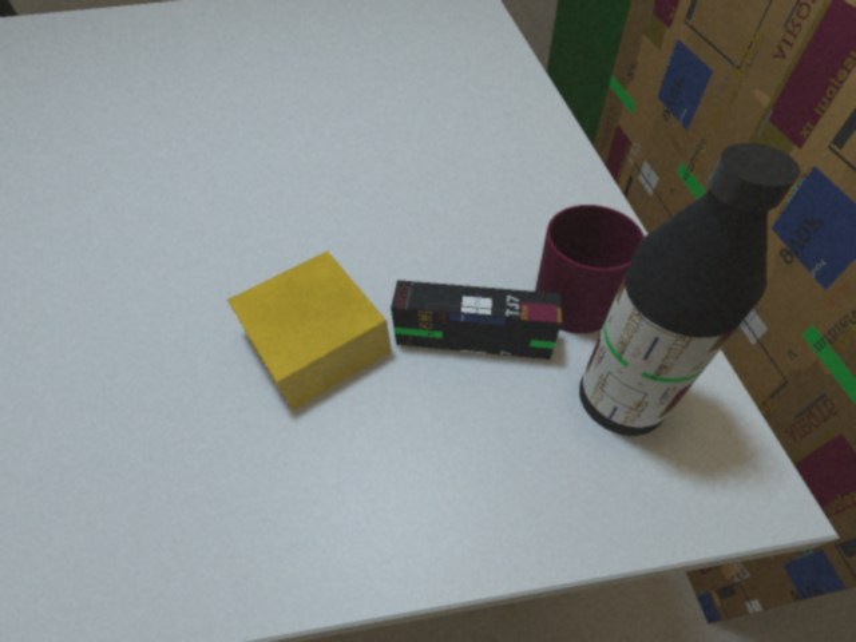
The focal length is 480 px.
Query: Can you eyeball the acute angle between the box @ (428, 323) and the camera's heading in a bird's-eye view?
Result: 79 degrees
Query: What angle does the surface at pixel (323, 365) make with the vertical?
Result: 1 degree
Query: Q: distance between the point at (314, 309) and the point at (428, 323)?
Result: 0.087 m
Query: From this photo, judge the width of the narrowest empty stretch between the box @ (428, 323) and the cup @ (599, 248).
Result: 0.005 m
